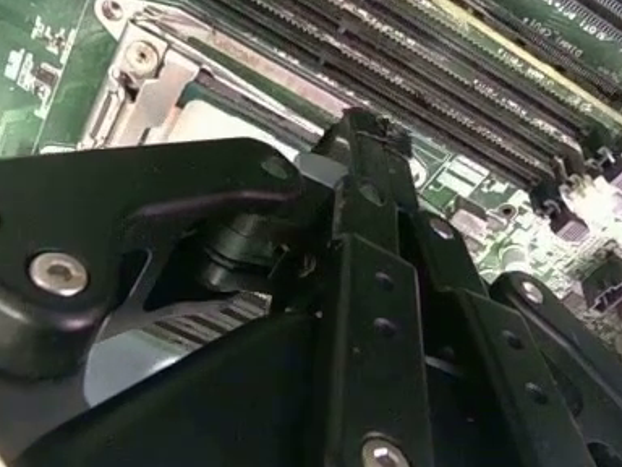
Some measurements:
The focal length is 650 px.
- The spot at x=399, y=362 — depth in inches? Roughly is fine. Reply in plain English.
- Around 3 inches.
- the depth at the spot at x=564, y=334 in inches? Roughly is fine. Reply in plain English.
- The spot at x=564, y=334 sits about 4 inches away.
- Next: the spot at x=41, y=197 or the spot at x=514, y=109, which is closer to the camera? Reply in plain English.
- The spot at x=41, y=197 is nearer the lens.
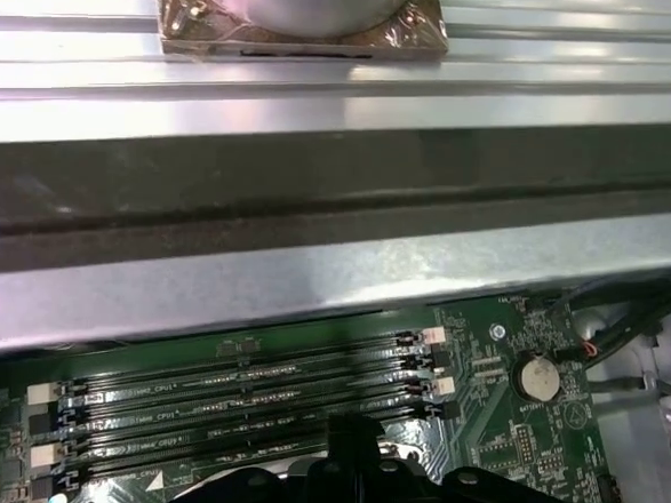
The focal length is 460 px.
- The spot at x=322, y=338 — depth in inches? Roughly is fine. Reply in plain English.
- Around 8 inches.
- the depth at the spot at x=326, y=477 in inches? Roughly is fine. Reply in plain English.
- The spot at x=326, y=477 sits about 4 inches away.
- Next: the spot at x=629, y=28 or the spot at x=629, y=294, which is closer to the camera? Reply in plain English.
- The spot at x=629, y=294 is nearer the lens.
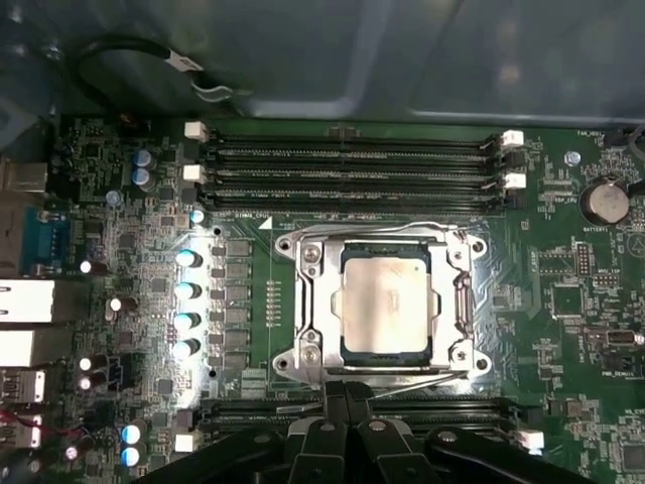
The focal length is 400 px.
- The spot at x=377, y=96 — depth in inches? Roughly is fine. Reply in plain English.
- Around 7 inches.
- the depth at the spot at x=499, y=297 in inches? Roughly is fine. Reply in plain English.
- The spot at x=499, y=297 sits about 8 inches away.
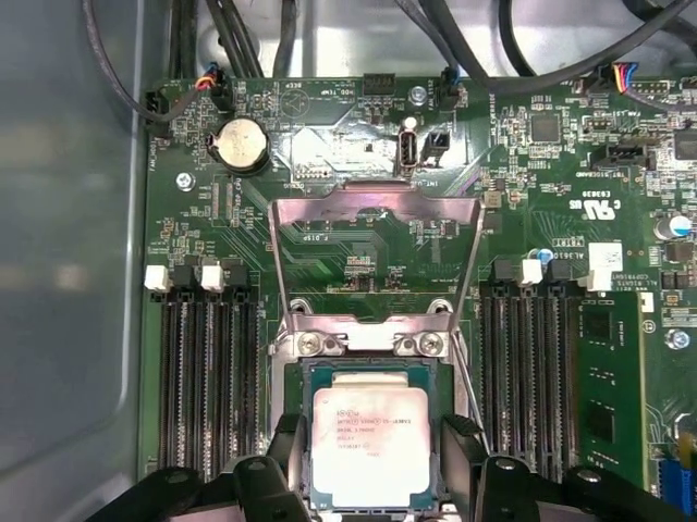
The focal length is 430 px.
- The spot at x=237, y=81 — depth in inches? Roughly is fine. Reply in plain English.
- Around 7 inches.
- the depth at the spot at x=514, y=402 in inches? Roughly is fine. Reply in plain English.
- The spot at x=514, y=402 sits about 6 inches away.
